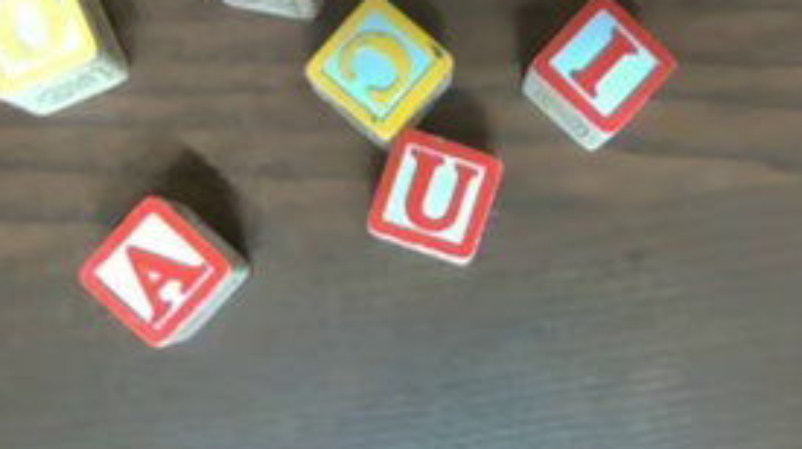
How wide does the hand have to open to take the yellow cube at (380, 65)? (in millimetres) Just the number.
33
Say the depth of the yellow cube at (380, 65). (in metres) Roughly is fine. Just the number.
0.26
